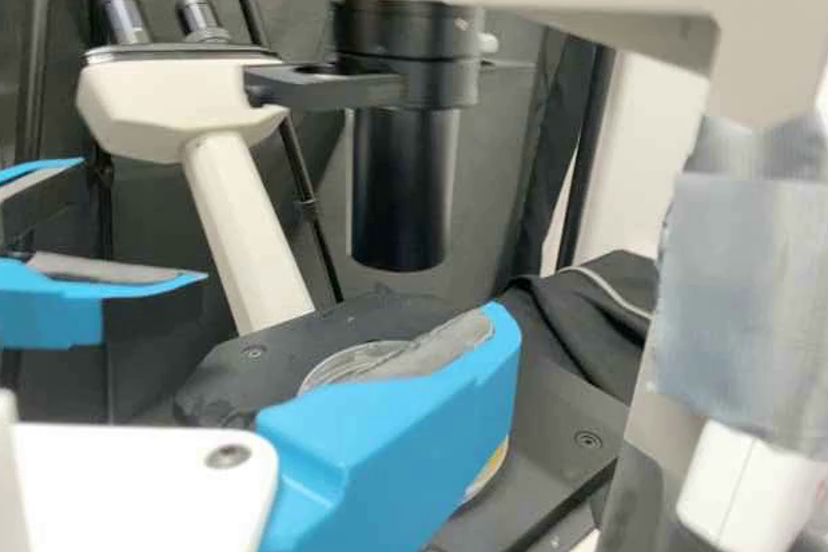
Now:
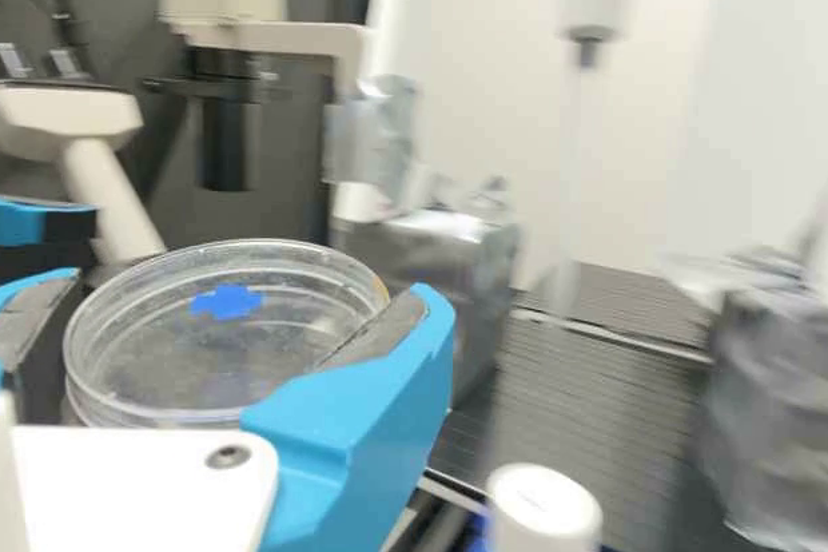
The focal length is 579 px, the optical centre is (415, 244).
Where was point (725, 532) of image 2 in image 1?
out of view
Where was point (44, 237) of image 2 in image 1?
[102, 336]
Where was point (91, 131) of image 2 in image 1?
[219, 121]
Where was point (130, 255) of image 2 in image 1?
[262, 317]
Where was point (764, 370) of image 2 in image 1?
out of view
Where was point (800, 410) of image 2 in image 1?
out of view
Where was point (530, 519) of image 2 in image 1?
out of view
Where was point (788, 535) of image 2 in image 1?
out of view
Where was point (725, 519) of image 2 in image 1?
out of view
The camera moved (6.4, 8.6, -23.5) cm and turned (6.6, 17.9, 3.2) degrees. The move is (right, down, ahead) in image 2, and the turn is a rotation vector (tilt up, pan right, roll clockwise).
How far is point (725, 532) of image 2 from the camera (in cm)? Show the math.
Same point in image 1: out of view, so can't triangulate
Depth by eye ≈ 28.8 cm
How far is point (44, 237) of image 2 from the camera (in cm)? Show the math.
Same point in image 1: (102, 336)
Lens distortion: small
With the camera's turn undone = (102, 336) rotated by (-6.6, -17.9, -3.2) degrees = (-198, 472)
Shift in x = -198 − 44 = -242 px
Pixels from centre = -198 − 415 = -613 px
Depth = (focal length × move right − pixels from centre × move ahead) ÷ shift = (579 × 6.4 − (-613) × (-23.5)) ÷ (-242) = (3705.6 − 14405.5) ÷ (-242) = -10699.9 ÷ (-242) = 44.2 cm
